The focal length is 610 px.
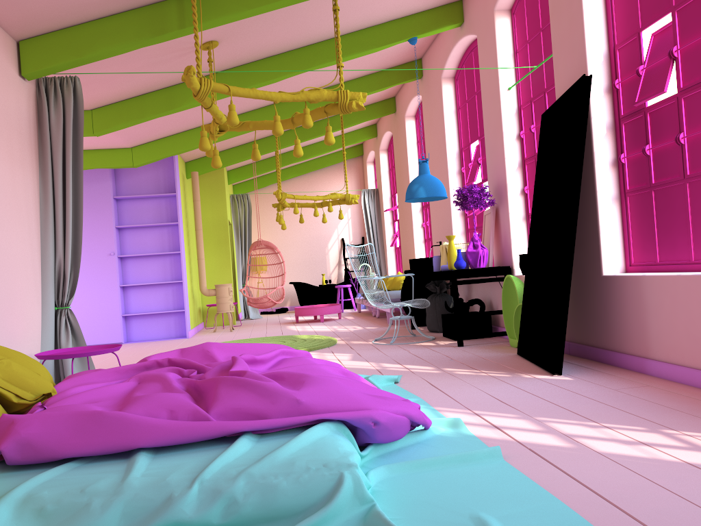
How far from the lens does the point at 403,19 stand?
24.3 feet

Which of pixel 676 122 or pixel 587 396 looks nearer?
pixel 587 396

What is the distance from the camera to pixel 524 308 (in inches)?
219

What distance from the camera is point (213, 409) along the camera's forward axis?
99.2 inches

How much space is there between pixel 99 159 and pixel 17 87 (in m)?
4.11

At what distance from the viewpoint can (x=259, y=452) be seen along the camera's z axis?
231 cm

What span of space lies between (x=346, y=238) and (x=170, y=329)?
6590 millimetres

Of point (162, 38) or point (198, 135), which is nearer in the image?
point (162, 38)

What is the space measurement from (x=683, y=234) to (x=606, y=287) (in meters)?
0.77

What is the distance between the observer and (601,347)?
490 centimetres

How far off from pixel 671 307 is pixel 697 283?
31 cm

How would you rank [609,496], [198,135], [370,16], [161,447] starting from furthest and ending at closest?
[198,135]
[370,16]
[161,447]
[609,496]

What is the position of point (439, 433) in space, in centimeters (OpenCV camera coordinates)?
(46, 85, 317)

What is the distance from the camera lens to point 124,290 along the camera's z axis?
388 inches

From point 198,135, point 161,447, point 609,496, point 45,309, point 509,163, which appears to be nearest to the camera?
point 609,496

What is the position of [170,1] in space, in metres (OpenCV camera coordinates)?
(-1.50, -2.24, 5.06)

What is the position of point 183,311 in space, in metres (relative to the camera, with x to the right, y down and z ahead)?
(-2.74, 0.68, 9.98)

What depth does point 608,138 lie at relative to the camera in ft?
15.8

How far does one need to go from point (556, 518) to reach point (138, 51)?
5.52m

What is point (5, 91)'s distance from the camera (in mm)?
4624

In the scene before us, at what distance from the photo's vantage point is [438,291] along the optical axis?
314 inches

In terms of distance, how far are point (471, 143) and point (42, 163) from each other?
5.26m

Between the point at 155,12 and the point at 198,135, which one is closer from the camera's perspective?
the point at 155,12
